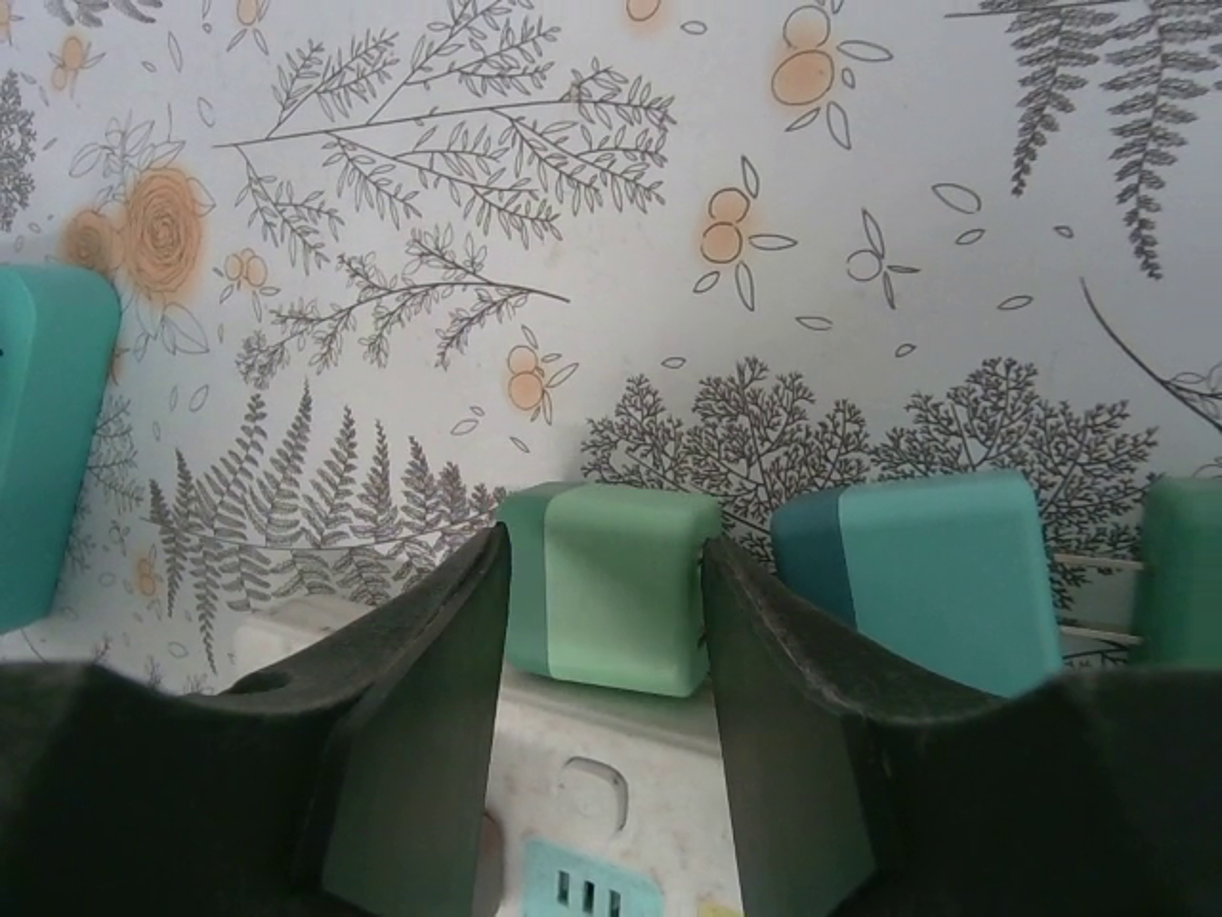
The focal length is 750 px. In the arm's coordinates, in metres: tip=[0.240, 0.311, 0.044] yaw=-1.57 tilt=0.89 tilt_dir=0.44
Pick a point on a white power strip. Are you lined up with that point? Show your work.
White power strip: pixel (608, 774)
Spot straight below the gripper: (621, 545)
Gap right in the picture ~ -0.001 m
Gap up in the picture ~ -0.049 m
Picture right, in the arm's axes = (cos(yaw), sin(yaw)) = (cos(-1.57), sin(-1.57)) = (0.001, -1.000)
Picture up, in the arm's axes = (-sin(yaw), cos(yaw)) = (1.000, 0.001)
Move = gap right * picture right + gap up * picture up = -0.001 * (0.001, -1.000) + (-0.049) * (1.000, 0.001) = (-0.049, 0.001) m
Target = tip + move = (0.240, 0.311) + (-0.049, 0.001) = (0.191, 0.312) m
Length of the move = sqrt((-0.049)**2 + 0.001**2) = 0.049 m
Lined up (within 0.02 m)? 0.049 >= 0.02, so no
